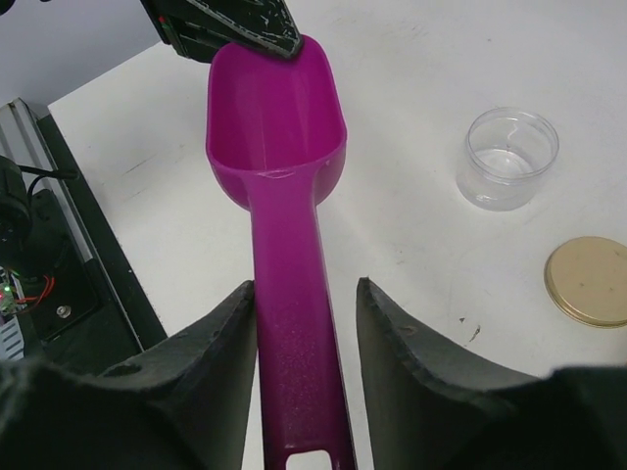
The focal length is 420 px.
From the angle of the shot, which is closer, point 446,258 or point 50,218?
point 446,258

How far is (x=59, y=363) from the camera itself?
0.42 m

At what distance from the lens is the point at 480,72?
20.45 inches

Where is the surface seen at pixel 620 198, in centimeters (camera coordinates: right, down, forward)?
(30.2, -3.6, 41.4)

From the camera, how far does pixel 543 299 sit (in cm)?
37.9

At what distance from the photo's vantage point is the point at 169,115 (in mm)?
567

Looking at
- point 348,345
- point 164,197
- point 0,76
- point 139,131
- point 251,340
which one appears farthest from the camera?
point 0,76

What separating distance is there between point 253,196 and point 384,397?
0.08 meters

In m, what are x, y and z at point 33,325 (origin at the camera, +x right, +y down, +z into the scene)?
(-0.297, 0.096, 0.443)

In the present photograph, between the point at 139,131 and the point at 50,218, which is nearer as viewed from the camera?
the point at 50,218

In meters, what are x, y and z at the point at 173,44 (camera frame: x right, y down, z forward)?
(-0.088, -0.120, 0.266)

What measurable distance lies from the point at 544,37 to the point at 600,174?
0.22 meters

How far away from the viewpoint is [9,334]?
17.55 inches

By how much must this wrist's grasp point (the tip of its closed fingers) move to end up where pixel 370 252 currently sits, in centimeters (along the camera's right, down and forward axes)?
(5.9, -0.2, 27.7)

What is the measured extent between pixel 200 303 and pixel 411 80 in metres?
0.37

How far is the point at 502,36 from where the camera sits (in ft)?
1.79

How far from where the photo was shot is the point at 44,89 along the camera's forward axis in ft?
2.20

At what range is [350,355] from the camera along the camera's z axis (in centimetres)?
38.0

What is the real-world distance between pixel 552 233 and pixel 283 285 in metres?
0.37

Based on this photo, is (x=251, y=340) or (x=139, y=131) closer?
(x=251, y=340)

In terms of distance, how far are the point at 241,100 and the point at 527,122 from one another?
31.5 centimetres

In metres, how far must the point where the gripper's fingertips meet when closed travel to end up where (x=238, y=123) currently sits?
0.10

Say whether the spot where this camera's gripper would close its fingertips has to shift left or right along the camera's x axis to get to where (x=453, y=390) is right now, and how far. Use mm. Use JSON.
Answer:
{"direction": "right", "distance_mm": 20}

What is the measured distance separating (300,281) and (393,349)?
4.7 cm

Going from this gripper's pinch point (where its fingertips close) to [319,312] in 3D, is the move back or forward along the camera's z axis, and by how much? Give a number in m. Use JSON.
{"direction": "back", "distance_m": 0.026}

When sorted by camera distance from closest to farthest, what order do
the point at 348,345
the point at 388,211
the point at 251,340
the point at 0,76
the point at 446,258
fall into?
the point at 251,340
the point at 348,345
the point at 446,258
the point at 388,211
the point at 0,76

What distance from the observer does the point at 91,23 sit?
2.128 feet
